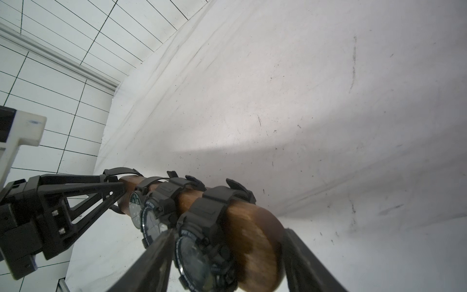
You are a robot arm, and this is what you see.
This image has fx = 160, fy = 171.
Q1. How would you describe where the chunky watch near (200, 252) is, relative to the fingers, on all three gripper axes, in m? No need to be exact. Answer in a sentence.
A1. Along the gripper's own axes, the chunky watch near (200, 252) is offset from the fingertips by 0.02 m to the left, 0.01 m down and 0.00 m forward.

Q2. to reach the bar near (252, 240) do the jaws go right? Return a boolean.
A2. true

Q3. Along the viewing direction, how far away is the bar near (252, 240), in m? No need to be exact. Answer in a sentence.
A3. Seen from the camera, the bar near (252, 240) lies at a depth of 0.10 m.

